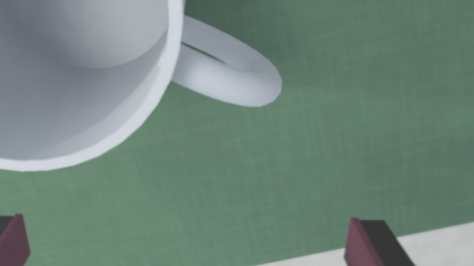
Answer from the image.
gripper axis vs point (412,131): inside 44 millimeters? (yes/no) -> no
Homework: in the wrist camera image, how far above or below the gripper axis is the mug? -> up 42 millimeters
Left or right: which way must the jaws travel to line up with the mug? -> left
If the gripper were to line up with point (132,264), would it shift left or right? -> left
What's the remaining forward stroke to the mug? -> ~82 millimeters
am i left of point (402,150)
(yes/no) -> yes
